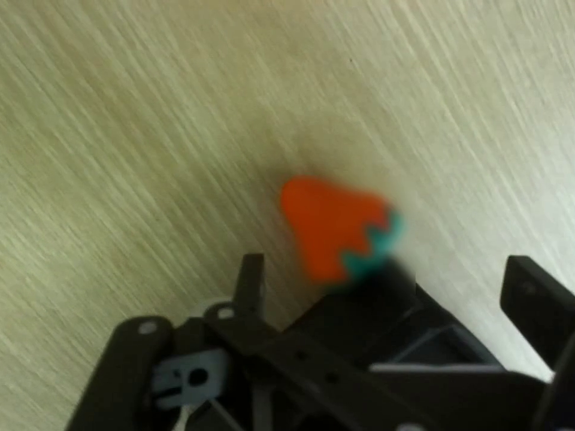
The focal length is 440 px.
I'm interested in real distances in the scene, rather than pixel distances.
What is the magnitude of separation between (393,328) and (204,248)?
9.0cm

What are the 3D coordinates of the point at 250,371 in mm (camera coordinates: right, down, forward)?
(-8, 35, 97)

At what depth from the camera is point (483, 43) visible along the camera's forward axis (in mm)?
187

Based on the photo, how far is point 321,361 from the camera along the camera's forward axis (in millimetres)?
89

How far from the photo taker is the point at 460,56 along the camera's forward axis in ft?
0.617

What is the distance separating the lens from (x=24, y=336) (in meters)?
0.201

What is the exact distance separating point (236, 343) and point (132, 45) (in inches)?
5.10

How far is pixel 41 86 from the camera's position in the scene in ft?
0.574

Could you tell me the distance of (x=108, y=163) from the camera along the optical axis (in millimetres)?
186

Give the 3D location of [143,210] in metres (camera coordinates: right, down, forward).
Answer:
(-0.062, -0.002, 0.192)

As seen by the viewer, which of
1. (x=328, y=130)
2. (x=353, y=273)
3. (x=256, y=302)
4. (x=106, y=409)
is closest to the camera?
(x=106, y=409)

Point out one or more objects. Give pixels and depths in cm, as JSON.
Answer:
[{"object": "strawberry", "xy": [329, 231], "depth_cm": 16.8}]

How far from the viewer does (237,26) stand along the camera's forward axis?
17.7 cm

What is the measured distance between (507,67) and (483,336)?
13.5 cm

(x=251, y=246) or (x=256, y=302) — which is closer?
(x=256, y=302)

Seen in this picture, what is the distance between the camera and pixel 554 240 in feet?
0.712

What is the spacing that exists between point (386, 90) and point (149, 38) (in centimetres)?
9.9

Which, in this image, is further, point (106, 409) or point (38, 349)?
point (38, 349)
